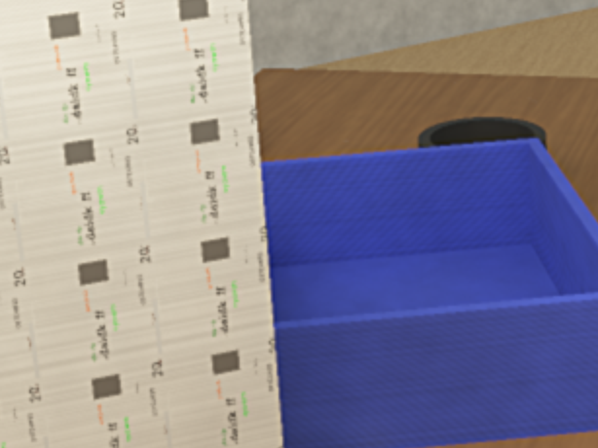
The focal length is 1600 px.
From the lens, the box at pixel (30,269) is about 0.677 m away.
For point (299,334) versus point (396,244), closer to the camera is point (299,334).
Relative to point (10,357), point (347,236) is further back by 0.379 m.
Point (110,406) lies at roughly 0.710 m from the camera.
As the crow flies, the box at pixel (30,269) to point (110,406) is 0.075 m.
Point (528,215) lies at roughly 1.070 m from the camera.
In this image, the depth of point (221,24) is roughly 0.668 m.
